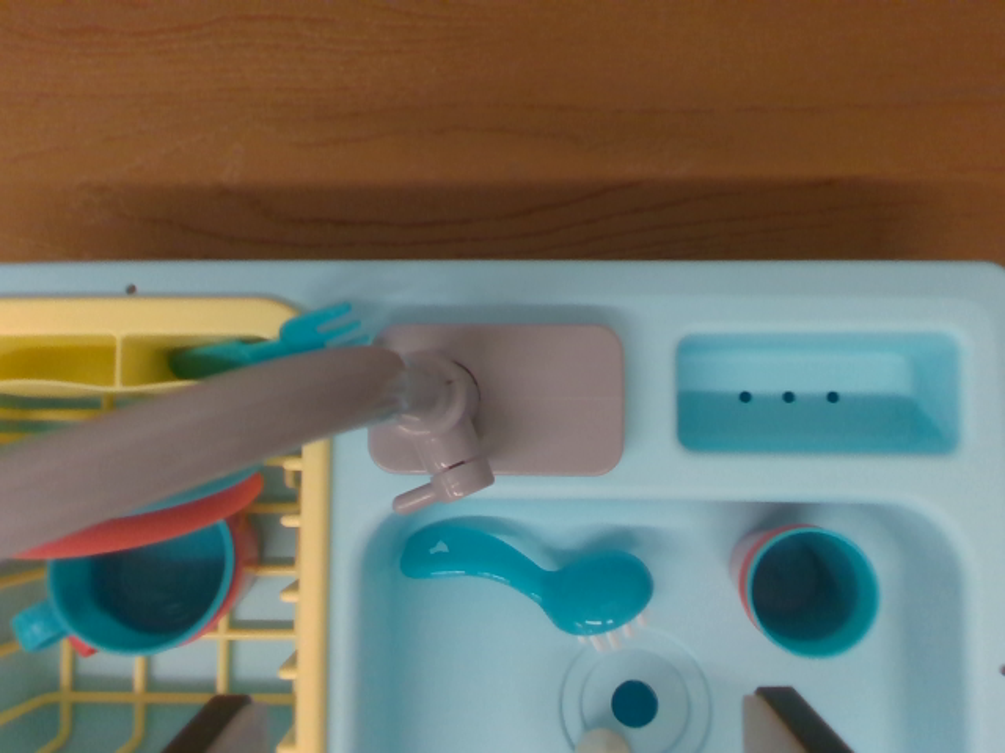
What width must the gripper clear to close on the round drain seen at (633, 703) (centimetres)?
1.8 cm

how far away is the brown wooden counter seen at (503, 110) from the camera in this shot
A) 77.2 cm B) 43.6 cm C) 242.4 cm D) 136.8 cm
B

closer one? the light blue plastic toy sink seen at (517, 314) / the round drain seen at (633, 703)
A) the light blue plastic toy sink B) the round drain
A

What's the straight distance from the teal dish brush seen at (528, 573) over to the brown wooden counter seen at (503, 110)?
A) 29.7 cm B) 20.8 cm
B

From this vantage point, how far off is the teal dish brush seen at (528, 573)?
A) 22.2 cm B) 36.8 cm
B

